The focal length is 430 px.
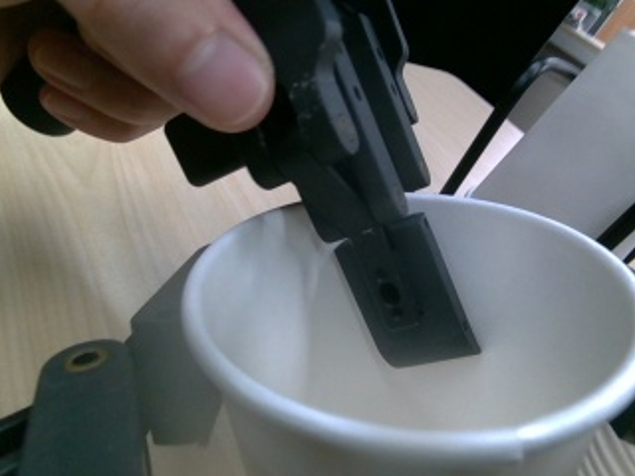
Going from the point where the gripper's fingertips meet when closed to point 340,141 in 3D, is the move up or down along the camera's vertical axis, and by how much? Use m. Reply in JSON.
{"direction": "up", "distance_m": 0.025}

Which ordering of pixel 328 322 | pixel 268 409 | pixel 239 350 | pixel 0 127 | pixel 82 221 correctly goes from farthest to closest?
1. pixel 0 127
2. pixel 82 221
3. pixel 328 322
4. pixel 239 350
5. pixel 268 409

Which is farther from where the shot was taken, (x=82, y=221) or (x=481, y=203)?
(x=82, y=221)

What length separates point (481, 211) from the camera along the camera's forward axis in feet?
0.32

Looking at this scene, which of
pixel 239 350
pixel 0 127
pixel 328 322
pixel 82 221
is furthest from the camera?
pixel 0 127

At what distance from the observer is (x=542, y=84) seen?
4.942 ft

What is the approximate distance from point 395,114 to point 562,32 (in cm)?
174.2

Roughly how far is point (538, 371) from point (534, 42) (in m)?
1.44

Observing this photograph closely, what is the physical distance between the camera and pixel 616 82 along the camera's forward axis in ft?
0.46

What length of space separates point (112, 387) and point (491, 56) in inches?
58.44

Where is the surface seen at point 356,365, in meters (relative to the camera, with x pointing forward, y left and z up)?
(0.112, -0.010, -0.033)

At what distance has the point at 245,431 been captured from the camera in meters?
0.06

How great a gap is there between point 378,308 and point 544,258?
0.120 ft

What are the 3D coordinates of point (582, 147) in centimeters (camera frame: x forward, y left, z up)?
(15.0, -9.7, 3.3)

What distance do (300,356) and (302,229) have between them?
0.102ft

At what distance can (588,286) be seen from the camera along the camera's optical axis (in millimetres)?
77

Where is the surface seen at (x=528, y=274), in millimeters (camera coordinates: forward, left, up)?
(89, -46, -8)

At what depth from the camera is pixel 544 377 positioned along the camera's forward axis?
8.2cm

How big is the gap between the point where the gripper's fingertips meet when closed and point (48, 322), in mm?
122

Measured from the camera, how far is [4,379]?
5.46 inches

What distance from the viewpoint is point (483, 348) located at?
9.8 cm

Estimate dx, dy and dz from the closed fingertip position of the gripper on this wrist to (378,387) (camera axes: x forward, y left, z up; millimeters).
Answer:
(1, 3, -33)

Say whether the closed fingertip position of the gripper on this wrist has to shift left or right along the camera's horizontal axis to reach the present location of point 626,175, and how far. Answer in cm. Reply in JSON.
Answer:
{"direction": "right", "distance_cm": 9.0}

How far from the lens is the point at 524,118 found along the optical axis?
5.170ft

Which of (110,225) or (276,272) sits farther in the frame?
(110,225)

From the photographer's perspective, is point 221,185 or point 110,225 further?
point 221,185

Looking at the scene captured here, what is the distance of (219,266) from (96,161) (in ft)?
0.56
